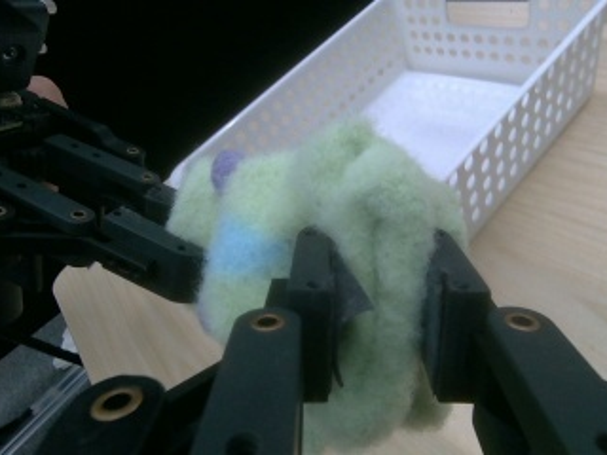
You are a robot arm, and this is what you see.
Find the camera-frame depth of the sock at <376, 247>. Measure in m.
Approx. 0.082 m.
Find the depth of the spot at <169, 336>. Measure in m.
Approx. 0.342 m.
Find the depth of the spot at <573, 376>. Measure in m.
Approx. 0.053 m.
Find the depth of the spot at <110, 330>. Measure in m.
Approx. 0.377 m.
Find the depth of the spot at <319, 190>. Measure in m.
Approx. 0.090 m.
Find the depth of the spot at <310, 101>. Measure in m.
Approx. 0.390 m.
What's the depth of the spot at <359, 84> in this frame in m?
Approx. 0.412 m.
